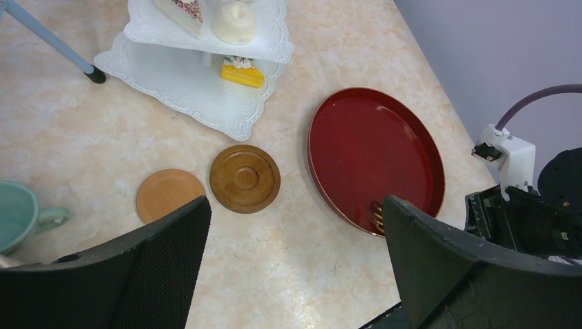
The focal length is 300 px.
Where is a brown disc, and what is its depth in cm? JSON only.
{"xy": [245, 176], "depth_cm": 46.1}
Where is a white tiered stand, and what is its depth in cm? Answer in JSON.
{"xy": [164, 62], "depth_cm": 47.7}
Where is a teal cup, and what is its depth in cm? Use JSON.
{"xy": [17, 203], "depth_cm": 31.8}
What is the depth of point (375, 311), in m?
0.47
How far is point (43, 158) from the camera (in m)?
0.37
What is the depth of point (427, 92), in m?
0.72
